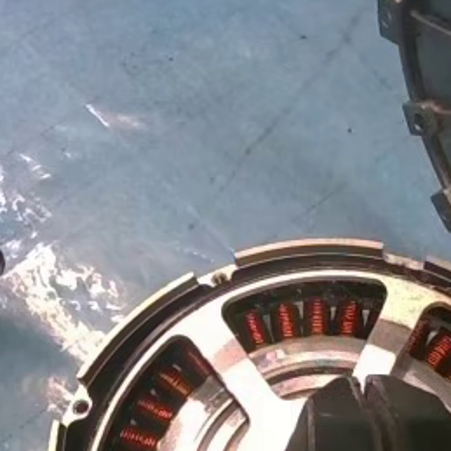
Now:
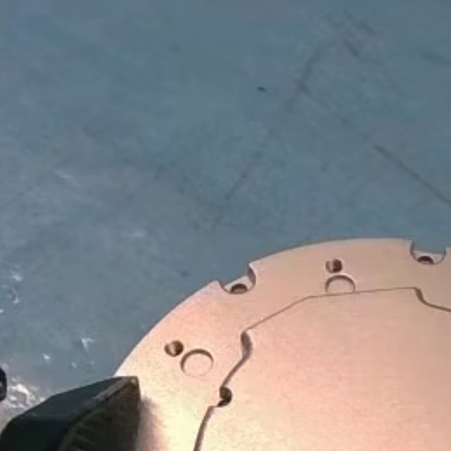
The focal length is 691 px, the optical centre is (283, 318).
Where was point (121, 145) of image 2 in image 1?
[153, 86]
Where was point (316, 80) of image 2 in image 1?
[357, 36]
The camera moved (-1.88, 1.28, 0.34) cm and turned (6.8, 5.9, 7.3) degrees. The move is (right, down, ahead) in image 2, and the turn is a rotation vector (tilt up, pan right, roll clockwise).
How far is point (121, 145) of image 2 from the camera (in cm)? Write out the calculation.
Same point in image 1: (153, 86)
Lens distortion: small
Corrected for the turn = (153, 86) rotated by (-6.8, -5.9, -7.3) degrees = (59, 192)
Disparity in x = 59 − 121 = -62 px
Pixels from centre = 59 − 283 = -224 px
Depth = (focal length × move right − pixels from centre × move ahead) ÷ disparity = (691 × (-1.88) − (-224) × 0.34) ÷ (-62) = (-1299.08 − (-76.16)) ÷ (-62) = -1222.92 ÷ (-62) = 19.7 cm
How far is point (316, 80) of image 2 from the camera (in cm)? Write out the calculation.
Same point in image 1: (357, 36)
Lens distortion: small
Corrected for the turn = (357, 36) rotated by (-6.8, -5.9, -7.3) degrees = (254, 126)
Disparity in x = 254 − 316 = -62 px
Pixels from centre = 254 − 283 = -29 px
Depth = (focal length × move right − pixels from centre × move ahead) ÷ disparity = (691 × (-1.88) − (-29) × 0.34) ÷ (-62) = (-1299.08 − (-9.86)) ÷ (-62) = -1289.22 ÷ (-62) = 20.8 cm
